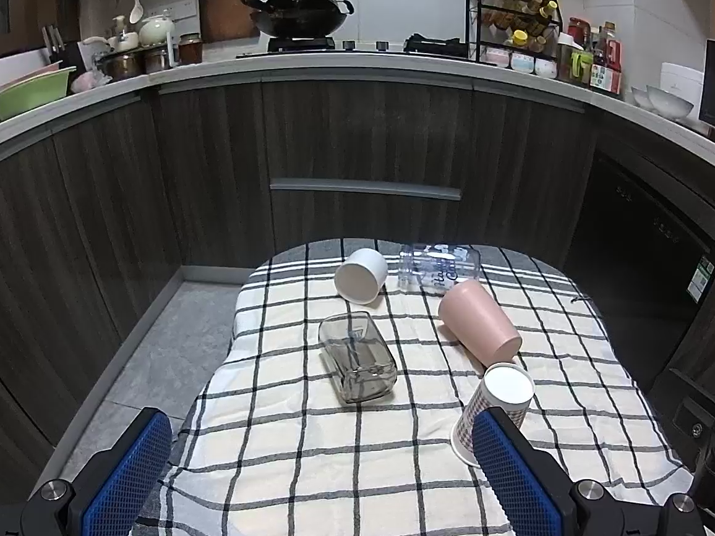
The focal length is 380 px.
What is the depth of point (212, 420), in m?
0.396
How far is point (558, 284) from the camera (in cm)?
58.9
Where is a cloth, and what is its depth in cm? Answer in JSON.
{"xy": [303, 506], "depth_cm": 31.7}
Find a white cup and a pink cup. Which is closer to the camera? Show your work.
White cup: pixel (358, 279), depth ≈ 53.9 cm
Pink cup: pixel (468, 310), depth ≈ 45.8 cm
Compare the depths: 45.8 < 53.9
Answer: pink cup
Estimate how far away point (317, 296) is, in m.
0.578
